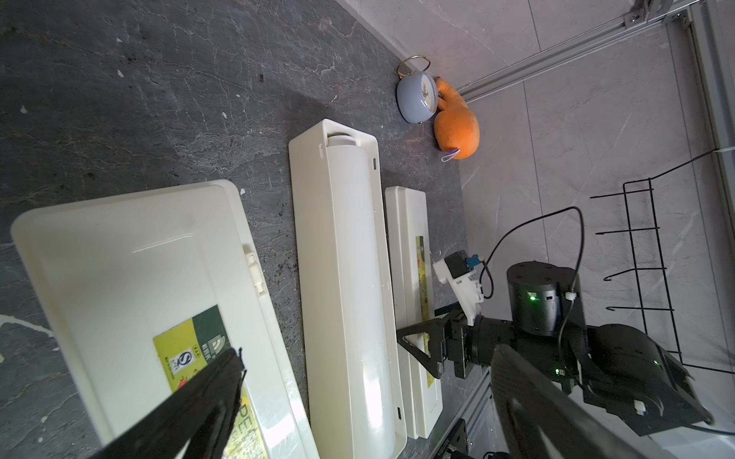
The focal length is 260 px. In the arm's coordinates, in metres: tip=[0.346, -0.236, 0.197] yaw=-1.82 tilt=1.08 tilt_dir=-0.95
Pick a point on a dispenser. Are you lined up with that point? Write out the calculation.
Dispenser: at (139, 269)
Spot straight below the gripper: (249, 339)
Offset right in the image: about -0.057 m
Offset up in the image: about 0.035 m
Image right, in the arm's axes = (cos(yaw), sin(yaw)) = (cos(-1.82), sin(-1.82)) = (-0.247, -0.969)
Image up, in the arm's axes = (-sin(yaw), cos(yaw)) = (0.969, -0.247)
Move = offset right * image right + offset up * image up = -0.057 * (-0.247, -0.969) + 0.035 * (0.969, -0.247) = (0.048, 0.047) m
New position = tip + move = (0.346, -0.236) + (0.048, 0.047) = (0.394, -0.189) m
Length of the move = sqrt(0.048^2 + 0.047^2) = 0.067 m
Lined up (within 0.02 m)? 0.067 >= 0.02, so no
